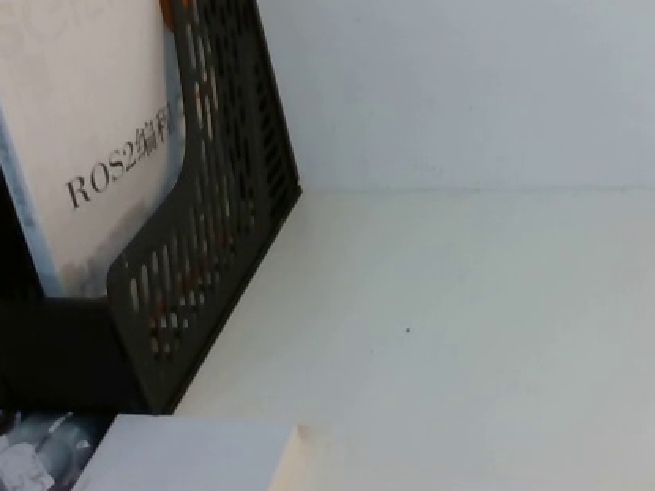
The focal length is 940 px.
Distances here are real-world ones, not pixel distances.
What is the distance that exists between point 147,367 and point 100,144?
13.1cm

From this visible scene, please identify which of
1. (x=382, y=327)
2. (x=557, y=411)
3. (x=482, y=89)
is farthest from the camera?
(x=482, y=89)

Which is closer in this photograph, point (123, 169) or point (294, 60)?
point (123, 169)

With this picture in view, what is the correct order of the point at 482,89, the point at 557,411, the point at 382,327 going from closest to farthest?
1. the point at 557,411
2. the point at 382,327
3. the point at 482,89

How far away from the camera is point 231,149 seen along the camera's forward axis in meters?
0.636

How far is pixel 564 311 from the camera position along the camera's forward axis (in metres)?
0.555

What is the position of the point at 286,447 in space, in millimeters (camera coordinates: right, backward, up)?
(-22, -488, -105)

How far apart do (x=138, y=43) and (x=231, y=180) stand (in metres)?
0.105

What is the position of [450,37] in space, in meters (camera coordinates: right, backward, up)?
(0.082, -0.641, 0.138)

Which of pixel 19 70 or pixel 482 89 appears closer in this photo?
pixel 19 70

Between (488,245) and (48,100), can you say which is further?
(488,245)

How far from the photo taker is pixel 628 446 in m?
0.455

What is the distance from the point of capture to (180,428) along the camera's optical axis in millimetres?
514

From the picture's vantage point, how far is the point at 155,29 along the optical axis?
59.2cm

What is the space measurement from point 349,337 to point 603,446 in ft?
0.565

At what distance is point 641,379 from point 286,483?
196 millimetres

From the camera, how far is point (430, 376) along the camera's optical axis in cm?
52.7

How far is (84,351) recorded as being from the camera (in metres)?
0.511

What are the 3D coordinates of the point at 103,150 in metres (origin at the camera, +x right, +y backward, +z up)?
(-0.127, -0.558, 0.053)

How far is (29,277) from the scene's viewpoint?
0.569 metres

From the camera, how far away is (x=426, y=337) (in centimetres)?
55.7

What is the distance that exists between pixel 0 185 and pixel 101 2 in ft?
0.377

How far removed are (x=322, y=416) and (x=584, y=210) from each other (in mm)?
252
